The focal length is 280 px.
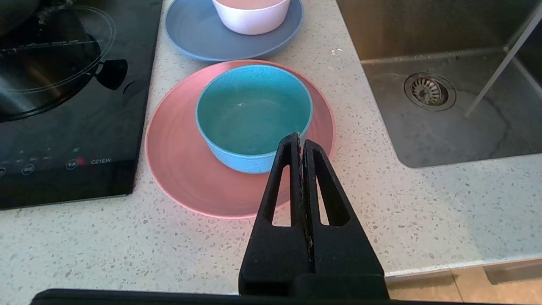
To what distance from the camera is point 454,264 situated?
0.24m

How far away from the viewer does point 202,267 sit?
251 millimetres

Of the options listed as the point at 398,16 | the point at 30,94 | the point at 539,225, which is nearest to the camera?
the point at 539,225

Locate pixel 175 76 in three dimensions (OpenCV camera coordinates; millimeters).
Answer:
(-126, -103, 358)

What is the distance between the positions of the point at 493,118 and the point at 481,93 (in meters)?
0.07

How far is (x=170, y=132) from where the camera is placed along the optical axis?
0.30 m

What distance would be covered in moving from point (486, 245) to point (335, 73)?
0.25 m

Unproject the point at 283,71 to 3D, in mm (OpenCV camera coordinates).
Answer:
(13, -85, 276)

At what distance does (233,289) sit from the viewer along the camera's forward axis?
0.24 meters

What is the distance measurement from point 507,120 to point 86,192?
30.18 inches

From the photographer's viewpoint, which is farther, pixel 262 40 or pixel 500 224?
pixel 262 40

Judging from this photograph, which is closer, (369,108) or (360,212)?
(360,212)

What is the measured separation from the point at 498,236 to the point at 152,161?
0.34m

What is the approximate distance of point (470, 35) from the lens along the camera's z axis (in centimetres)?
63.5

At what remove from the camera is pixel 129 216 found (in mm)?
277

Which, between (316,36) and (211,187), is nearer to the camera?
(211,187)

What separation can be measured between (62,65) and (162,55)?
0.14m

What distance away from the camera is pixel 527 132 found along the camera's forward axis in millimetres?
562

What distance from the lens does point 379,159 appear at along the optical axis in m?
0.30

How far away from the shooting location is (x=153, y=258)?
0.840 feet

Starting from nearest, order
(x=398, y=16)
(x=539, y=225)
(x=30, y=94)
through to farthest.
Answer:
(x=539, y=225) → (x=30, y=94) → (x=398, y=16)

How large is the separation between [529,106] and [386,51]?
329 millimetres

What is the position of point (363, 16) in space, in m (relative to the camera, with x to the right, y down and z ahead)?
(0.192, -0.287, 0.564)
